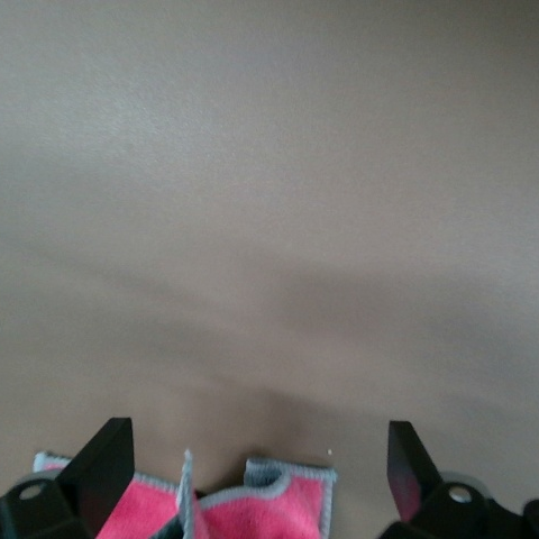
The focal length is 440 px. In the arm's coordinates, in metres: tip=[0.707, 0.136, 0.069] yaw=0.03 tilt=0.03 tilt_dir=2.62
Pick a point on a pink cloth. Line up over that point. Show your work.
Pink cloth: pixel (282, 502)
Where the gripper would land: (276, 369)
Offset right in the picture: about 0.003 m
Offset up in the picture: about -0.060 m
Picture right, in the arm's axes = (cos(yaw), sin(yaw)) = (cos(0.03), sin(0.03)) = (1.000, 0.030)
Picture up, in the arm's axes = (-sin(yaw), cos(yaw)) = (-0.030, 1.000)
Move = offset right * picture right + offset up * picture up = 0.003 * (1.000, 0.030) + (-0.060) * (-0.030, 1.000) = (0.005, -0.060) m
Target = tip + move = (0.707, 0.136) + (0.005, -0.060) = (0.712, 0.076) m
Length of the move = sqrt(0.005^2 + (-0.060)^2) = 0.060 m
Lined up to begin with (within 0.02 m)? 0.060 >= 0.02, so no
